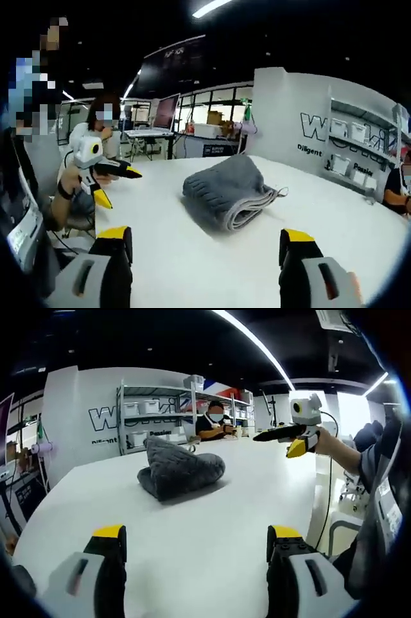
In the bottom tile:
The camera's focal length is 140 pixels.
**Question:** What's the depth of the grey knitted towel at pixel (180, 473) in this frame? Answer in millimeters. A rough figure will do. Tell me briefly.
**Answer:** Approximately 265 mm.

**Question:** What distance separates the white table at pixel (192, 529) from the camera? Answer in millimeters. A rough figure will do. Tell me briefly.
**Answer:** Approximately 176 mm.

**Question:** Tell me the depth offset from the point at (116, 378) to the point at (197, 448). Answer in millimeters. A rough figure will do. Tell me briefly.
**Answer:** Around -1131 mm, I think.

